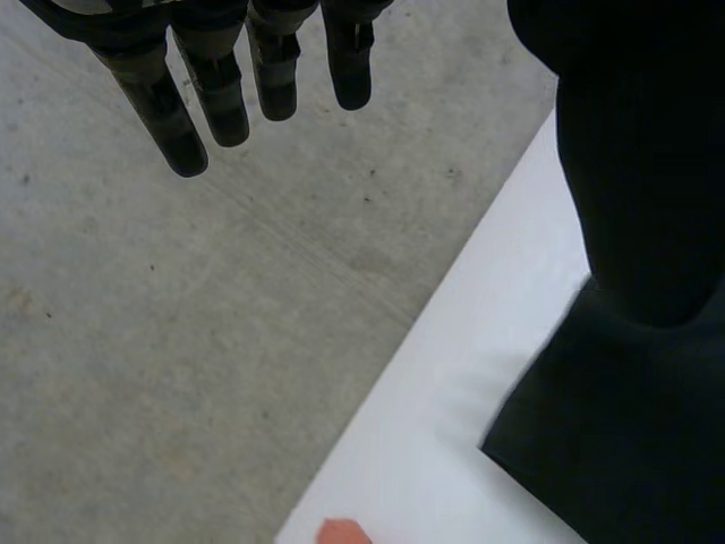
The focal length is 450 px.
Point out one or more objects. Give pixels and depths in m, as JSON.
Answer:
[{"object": "dark garment", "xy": [634, 453], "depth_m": 0.218}]

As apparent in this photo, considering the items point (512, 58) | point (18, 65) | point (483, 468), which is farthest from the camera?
point (512, 58)

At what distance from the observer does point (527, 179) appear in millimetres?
587

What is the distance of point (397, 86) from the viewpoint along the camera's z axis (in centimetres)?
63.0

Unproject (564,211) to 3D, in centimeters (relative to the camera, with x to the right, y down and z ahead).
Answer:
(19.6, -6.3, 43.3)

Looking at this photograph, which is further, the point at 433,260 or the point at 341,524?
the point at 433,260

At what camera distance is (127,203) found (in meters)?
0.537

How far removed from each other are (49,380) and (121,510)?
0.574 ft

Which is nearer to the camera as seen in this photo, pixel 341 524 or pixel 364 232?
pixel 341 524

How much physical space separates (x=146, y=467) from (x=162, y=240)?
273mm

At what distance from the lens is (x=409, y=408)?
0.459 m

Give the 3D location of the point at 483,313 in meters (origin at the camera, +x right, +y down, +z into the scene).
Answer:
(0.121, 0.038, 0.449)

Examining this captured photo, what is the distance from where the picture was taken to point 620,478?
0.218 metres

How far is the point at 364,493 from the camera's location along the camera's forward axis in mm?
429

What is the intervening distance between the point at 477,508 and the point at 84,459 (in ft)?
1.518

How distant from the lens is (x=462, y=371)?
0.413 m

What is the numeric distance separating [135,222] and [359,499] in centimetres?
40.8

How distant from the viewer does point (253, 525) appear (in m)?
0.555
